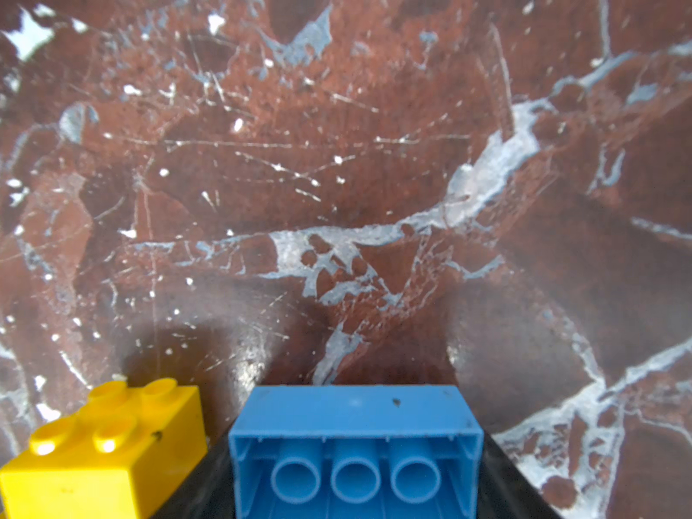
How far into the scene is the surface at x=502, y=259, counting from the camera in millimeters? 89
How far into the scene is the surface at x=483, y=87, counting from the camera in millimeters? 81
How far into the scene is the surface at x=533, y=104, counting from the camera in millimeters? 81
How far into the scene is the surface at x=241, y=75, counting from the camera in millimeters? 82
